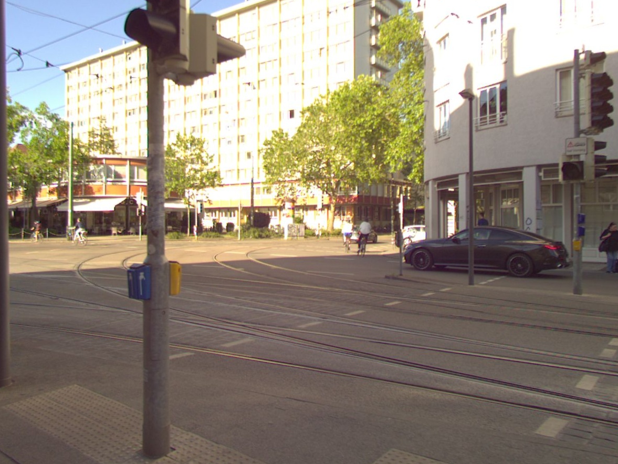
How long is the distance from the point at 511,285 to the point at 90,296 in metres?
11.2

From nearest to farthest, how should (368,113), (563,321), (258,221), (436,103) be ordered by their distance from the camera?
(563,321) < (436,103) < (368,113) < (258,221)

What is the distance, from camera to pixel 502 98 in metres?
20.2

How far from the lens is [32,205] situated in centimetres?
4908

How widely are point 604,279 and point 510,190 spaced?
7603mm

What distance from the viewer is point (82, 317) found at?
10.0 m

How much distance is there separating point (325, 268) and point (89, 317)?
12473mm

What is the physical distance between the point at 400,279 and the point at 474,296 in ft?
15.9

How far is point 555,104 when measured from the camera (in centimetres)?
1806

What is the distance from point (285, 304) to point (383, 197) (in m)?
69.6

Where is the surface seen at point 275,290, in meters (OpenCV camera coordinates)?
(-0.91, 1.51, 13.86)

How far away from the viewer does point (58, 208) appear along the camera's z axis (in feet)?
180

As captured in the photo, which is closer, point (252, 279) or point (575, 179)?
point (252, 279)

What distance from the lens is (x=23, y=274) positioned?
2202cm

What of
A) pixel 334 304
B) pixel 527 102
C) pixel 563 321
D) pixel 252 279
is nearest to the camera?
pixel 563 321

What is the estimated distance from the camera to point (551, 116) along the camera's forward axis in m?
18.1

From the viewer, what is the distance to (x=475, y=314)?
31.3 feet

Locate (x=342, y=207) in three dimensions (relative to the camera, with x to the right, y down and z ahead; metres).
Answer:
(4.63, -3.31, 74.14)

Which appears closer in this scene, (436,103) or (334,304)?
(334,304)

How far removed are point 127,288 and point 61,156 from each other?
39.6 meters

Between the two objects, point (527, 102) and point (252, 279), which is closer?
point (252, 279)

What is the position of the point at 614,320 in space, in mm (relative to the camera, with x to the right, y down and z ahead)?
(4853, 1362, 8748)

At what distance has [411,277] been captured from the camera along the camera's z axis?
16934 millimetres
